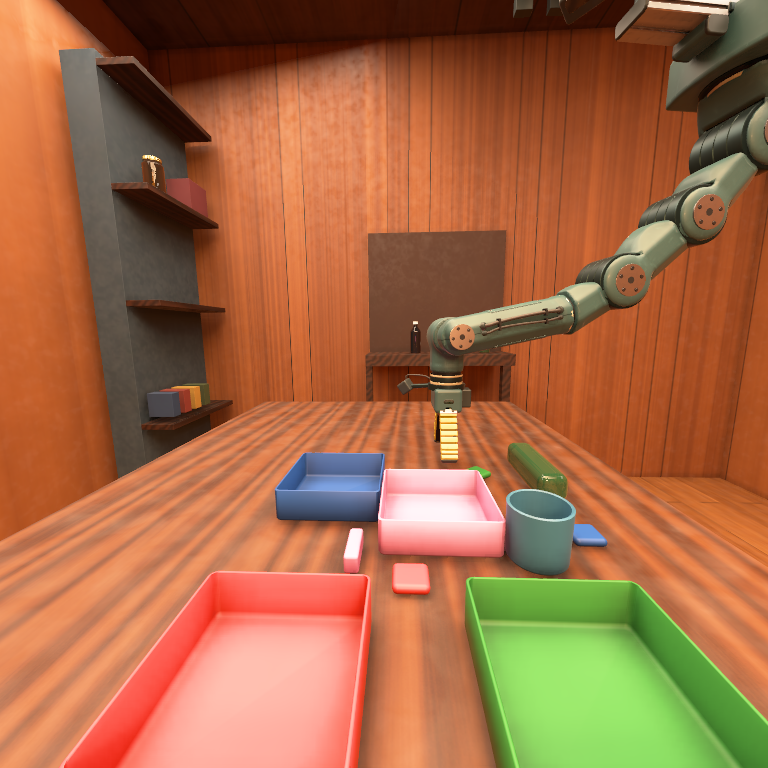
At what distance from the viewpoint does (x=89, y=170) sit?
1.622 meters

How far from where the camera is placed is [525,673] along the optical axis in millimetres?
280

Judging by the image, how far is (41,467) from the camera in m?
1.518

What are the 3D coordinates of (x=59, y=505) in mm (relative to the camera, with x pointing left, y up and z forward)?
(1534, -574, 1597)

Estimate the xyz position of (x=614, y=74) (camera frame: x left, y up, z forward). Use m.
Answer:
(-1.409, 1.892, 2.065)

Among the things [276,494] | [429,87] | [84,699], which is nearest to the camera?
[84,699]

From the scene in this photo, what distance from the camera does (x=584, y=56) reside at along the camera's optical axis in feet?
6.749

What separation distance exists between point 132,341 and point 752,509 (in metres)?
3.626

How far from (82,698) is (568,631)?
16.35 inches

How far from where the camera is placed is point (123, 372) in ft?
5.816

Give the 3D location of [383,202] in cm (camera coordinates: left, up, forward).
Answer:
(0.3, 120.3, 223.9)

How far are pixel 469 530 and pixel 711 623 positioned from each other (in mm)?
237

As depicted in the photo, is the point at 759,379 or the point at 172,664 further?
the point at 759,379

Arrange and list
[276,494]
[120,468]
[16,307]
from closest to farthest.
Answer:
[276,494] < [16,307] < [120,468]

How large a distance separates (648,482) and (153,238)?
3523 millimetres

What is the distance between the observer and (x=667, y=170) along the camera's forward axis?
6.999 feet

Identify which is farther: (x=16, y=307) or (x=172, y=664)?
(x=16, y=307)

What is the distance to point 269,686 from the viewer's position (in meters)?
0.272

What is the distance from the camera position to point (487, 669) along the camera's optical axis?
0.241 meters

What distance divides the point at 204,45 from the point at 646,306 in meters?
3.313

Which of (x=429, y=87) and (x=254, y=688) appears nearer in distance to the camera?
(x=254, y=688)

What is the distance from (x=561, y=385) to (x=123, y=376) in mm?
2684

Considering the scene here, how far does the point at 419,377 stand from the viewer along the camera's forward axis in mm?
2410
